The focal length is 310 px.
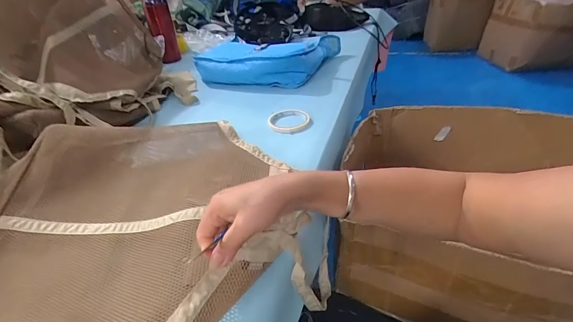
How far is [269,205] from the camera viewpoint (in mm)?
336

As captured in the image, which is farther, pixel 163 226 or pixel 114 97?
pixel 114 97

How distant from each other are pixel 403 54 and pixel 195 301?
2808 mm

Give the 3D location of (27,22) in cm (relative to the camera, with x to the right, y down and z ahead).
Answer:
(-55.6, -29.8, 67.4)

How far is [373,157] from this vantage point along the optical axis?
82.3 centimetres

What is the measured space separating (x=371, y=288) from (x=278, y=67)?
545mm

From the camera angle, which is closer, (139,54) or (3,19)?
(3,19)

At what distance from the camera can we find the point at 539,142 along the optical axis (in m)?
0.748

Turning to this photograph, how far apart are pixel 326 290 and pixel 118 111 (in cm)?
53.5

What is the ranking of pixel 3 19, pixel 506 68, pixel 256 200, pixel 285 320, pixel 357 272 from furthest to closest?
1. pixel 506 68
2. pixel 3 19
3. pixel 357 272
4. pixel 285 320
5. pixel 256 200

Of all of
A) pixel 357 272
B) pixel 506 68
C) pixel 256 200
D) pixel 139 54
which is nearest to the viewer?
pixel 256 200

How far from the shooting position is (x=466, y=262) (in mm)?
433

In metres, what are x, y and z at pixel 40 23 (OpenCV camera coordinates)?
(-0.538, -0.301, 0.690)

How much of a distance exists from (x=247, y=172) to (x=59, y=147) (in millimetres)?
312

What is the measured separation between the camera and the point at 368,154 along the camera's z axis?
2.689 feet

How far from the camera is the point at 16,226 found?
415 millimetres

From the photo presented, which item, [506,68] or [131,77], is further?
[506,68]

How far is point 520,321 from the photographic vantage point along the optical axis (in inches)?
17.35

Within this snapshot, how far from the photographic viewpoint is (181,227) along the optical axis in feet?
1.359

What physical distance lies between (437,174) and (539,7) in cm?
219.5

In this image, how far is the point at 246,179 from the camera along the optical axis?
519mm

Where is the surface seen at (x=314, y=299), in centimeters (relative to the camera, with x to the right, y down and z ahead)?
(3.8, 18.5, 42.1)

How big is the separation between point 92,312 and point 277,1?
1.115m
